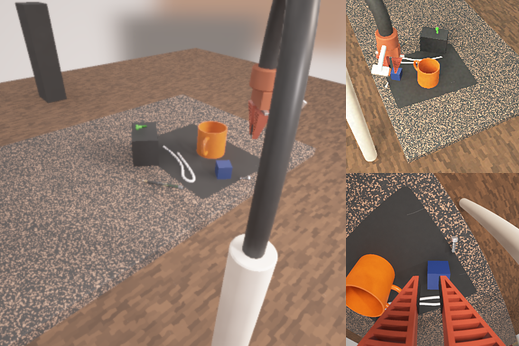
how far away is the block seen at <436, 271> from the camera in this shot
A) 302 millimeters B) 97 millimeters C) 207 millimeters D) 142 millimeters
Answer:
C)
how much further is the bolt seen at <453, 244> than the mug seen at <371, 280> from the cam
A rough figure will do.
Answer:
30 millimeters
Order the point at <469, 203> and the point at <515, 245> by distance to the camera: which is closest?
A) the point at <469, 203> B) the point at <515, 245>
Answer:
B)
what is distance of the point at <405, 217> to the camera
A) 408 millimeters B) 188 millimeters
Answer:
B)
